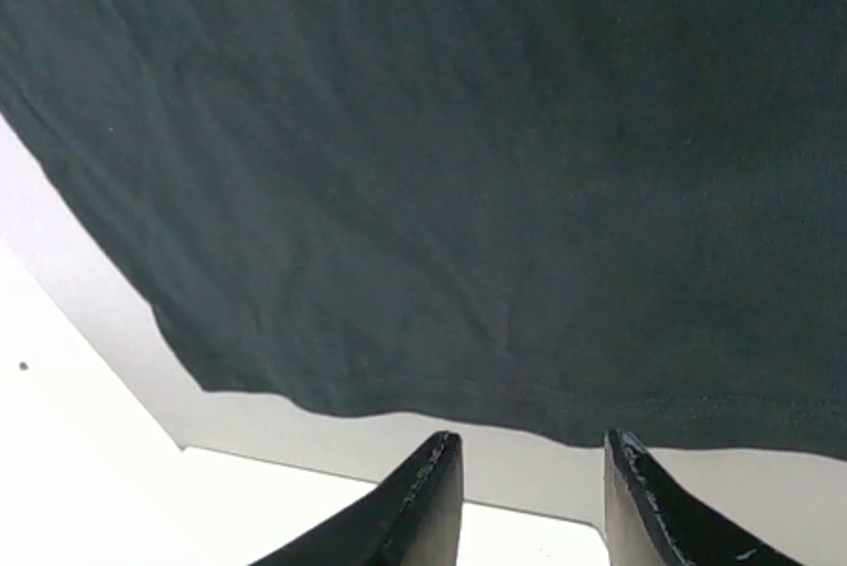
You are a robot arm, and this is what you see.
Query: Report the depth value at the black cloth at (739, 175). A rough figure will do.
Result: Depth: 0.17 metres.
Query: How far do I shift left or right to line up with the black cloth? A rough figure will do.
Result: Approximately 0.05 metres to the right.
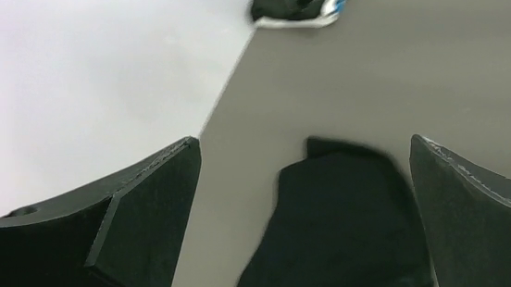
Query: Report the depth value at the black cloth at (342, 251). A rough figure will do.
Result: Depth: 0.49 metres.
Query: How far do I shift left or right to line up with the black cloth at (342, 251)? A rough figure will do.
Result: Approximately 0.06 metres to the right.
